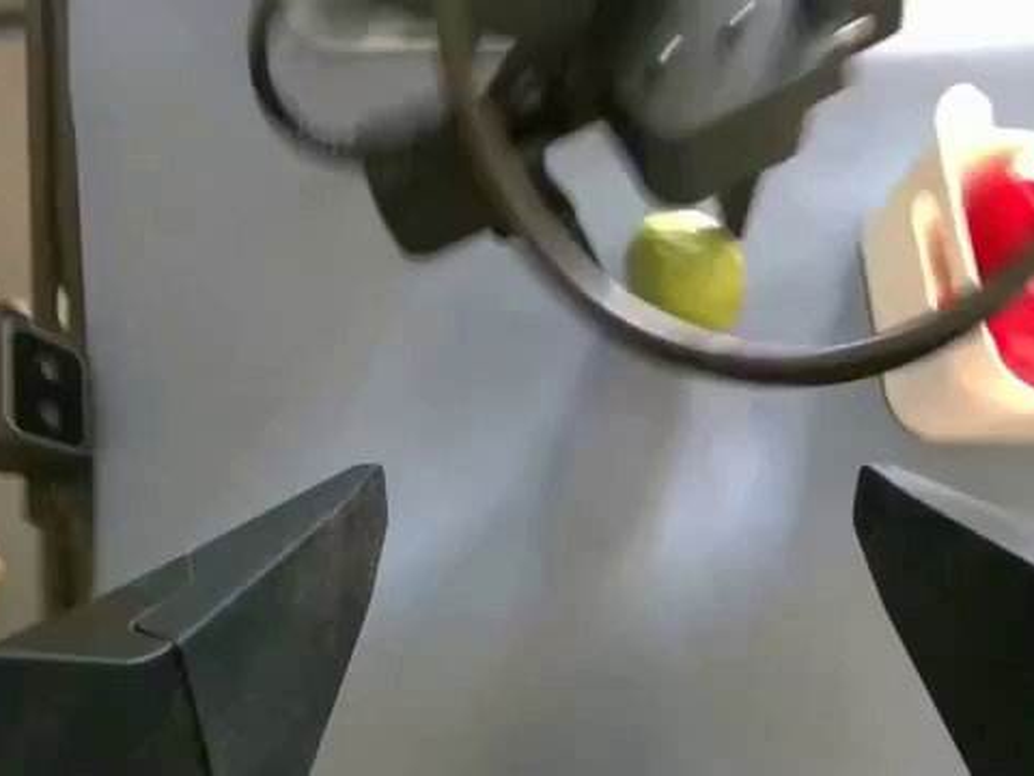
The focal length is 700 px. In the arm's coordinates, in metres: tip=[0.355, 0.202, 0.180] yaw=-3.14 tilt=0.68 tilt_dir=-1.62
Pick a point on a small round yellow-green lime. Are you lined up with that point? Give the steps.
Small round yellow-green lime: pixel (683, 251)
Where the gripper would land if it went straight down: (579, 579)
Gap right in the picture ~ 0.041 m
Gap up in the picture ~ 0.130 m
Picture right, in the arm's axes = (cos(yaw), sin(yaw)) = (cos(-3.14), sin(-3.14)) = (-1.000, -0.002)
Picture up, in the arm's axes = (-sin(yaw), cos(yaw)) = (0.002, -1.000)
Move = gap right * picture right + gap up * picture up = 0.041 * (-1.000, -0.002) + 0.130 * (0.002, -1.000) = (-0.041, -0.130) m
Goal = tip + move = (0.355, 0.202) + (-0.041, -0.130) = (0.314, 0.072) m
Distance to move = sqrt((-0.041)**2 + (-0.130)**2) = 0.136 m
Lined up (within 0.02 m)? 0.136 >= 0.02, so no
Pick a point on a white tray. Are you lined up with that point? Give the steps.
White tray: pixel (959, 399)
Where the gripper would land if it went straight down: (579, 579)
Gap right in the picture ~ 0.150 m
Gap up in the picture ~ 0.068 m
Picture right, in the arm's axes = (cos(yaw), sin(yaw)) = (cos(-3.14), sin(-3.14)) = (-1.000, -0.002)
Picture up, in the arm's axes = (-sin(yaw), cos(yaw)) = (0.002, -1.000)
Move = gap right * picture right + gap up * picture up = 0.150 * (-1.000, -0.002) + 0.068 * (0.002, -1.000) = (-0.150, -0.068) m
Goal = tip + move = (0.355, 0.202) + (-0.150, -0.068) = (0.205, 0.134) m
Distance to move = sqrt((-0.150)**2 + (-0.068)**2) = 0.165 m
Lined up (within 0.02 m)? 0.165 >= 0.02, so no
